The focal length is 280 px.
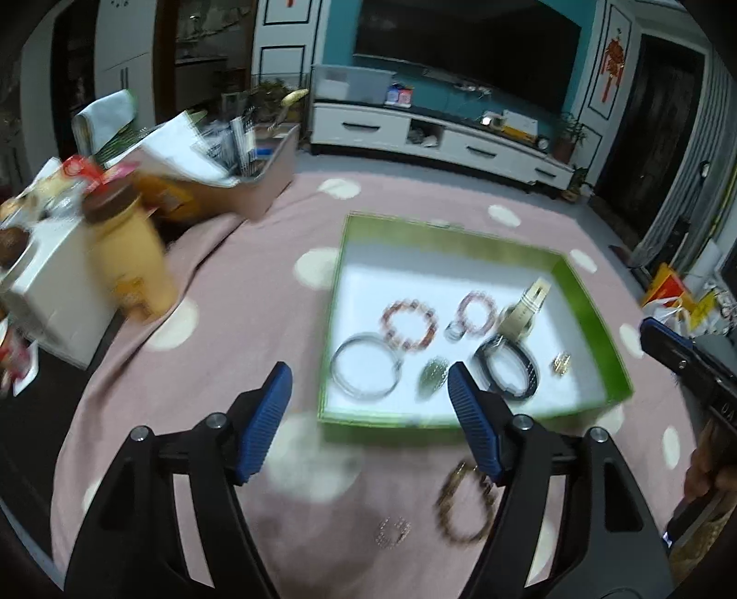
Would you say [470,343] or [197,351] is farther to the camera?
[470,343]

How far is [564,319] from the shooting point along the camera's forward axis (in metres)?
0.285

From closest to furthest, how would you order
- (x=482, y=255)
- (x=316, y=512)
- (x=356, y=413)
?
(x=316, y=512) < (x=356, y=413) < (x=482, y=255)

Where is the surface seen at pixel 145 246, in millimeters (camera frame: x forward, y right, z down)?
(198, -204, -42)

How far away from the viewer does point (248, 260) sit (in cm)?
31.2

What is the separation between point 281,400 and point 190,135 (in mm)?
409

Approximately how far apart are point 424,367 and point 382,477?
105 mm

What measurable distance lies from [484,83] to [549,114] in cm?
66.5

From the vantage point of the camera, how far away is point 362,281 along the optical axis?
12.23 inches

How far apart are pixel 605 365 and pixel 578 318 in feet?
0.229

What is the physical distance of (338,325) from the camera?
10.46 inches

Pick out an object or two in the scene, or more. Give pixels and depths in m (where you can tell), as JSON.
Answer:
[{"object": "green-rimmed tray", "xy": [594, 318], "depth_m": 0.233}, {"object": "pink dotted cloth", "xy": [258, 277], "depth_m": 0.296}, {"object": "brown beaded bracelet", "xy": [465, 505]}]

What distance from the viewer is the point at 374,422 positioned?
13.7cm

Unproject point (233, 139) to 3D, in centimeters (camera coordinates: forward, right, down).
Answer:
(32.7, -19.2, -21.7)

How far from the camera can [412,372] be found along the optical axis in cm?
24.2

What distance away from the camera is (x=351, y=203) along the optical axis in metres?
0.434

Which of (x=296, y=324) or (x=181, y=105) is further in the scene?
(x=181, y=105)

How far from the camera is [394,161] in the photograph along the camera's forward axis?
1.761m
